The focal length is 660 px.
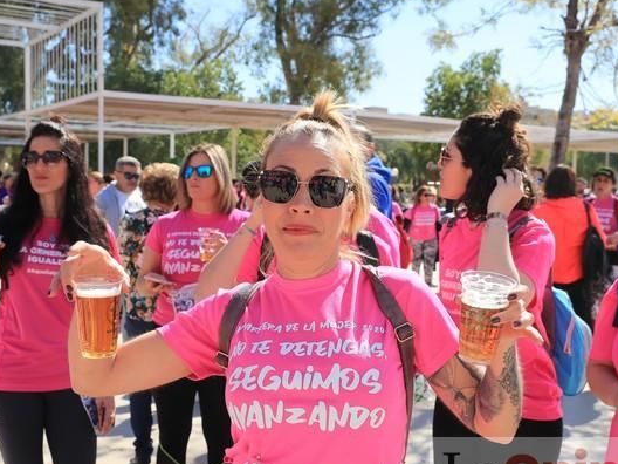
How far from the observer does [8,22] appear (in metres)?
12.3

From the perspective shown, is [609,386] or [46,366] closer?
[609,386]

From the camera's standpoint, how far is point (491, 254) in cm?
223

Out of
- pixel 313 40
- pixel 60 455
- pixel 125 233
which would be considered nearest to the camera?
pixel 60 455

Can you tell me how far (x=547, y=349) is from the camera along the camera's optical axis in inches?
104

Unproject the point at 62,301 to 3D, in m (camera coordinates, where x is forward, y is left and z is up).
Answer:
(2.87, 1.08, -0.31)

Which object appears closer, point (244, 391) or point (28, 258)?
point (244, 391)

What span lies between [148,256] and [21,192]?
40.0 inches

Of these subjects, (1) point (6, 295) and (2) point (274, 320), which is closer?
(2) point (274, 320)

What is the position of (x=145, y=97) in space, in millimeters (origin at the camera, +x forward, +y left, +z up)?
(11125, 2755, 2260)

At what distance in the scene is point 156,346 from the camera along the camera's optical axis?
182cm

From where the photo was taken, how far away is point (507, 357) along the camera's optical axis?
157cm

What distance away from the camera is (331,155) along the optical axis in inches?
67.9

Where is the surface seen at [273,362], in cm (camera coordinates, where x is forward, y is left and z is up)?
(160, 9, -32)

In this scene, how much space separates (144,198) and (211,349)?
3838mm

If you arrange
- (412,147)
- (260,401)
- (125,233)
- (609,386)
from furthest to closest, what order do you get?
1. (412,147)
2. (125,233)
3. (609,386)
4. (260,401)

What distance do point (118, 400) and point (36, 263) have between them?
10.8ft

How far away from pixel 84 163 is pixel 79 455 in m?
1.36

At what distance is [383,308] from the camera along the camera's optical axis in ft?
5.46

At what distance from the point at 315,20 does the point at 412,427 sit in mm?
22927

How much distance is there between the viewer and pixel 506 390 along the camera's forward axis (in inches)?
62.5

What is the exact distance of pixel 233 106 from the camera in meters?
12.2

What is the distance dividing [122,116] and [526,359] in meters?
12.8
